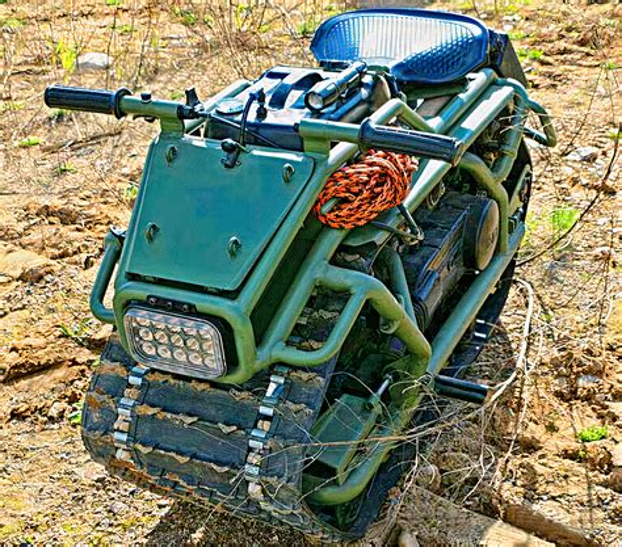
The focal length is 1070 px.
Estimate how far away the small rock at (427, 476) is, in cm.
471.5
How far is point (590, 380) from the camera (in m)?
5.381
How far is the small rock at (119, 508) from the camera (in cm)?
468.8
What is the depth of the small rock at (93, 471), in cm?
491.8
